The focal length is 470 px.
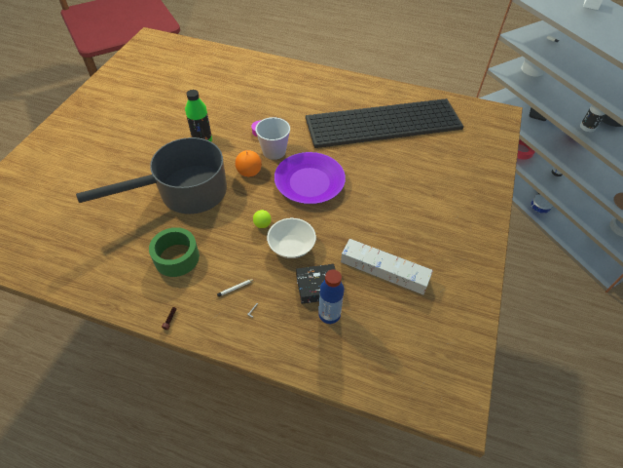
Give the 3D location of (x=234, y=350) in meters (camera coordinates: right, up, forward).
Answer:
(-0.153, -0.230, 0.938)

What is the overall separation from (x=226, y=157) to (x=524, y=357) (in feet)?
4.039

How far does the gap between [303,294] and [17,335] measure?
1264 millimetres

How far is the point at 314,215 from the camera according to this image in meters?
1.151

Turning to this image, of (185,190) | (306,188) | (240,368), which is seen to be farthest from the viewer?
(306,188)

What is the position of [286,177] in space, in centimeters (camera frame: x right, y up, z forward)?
(-6.4, 14.4, 121.6)

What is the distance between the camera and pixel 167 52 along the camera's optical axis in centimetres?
156.7

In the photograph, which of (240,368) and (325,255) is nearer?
(240,368)

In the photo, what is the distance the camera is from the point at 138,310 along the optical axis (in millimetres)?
988

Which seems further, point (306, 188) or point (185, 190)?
point (306, 188)

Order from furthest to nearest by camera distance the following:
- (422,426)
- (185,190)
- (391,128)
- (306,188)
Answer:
(391,128) → (306,188) → (185,190) → (422,426)

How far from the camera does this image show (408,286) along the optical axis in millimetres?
1022

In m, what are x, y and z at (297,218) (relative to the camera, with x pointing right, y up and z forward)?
(-0.033, 0.035, 1.101)

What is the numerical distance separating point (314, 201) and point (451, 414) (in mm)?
558

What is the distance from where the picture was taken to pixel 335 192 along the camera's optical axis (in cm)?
117.2

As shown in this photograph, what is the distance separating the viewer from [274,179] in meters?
1.190

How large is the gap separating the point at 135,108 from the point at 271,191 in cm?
52.3

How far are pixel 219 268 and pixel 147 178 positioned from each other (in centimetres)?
26.7

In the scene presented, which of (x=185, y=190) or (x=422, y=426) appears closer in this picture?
(x=422, y=426)

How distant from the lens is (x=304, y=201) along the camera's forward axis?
1153 millimetres

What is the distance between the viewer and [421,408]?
0.876 metres

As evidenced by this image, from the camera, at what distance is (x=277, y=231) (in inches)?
43.29

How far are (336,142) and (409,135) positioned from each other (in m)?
0.211
